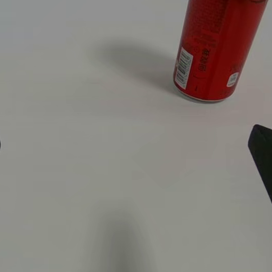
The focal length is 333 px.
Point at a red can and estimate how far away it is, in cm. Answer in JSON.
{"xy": [225, 27], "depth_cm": 24.2}
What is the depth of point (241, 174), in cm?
23.3
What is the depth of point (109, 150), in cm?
24.5
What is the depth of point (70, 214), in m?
0.204
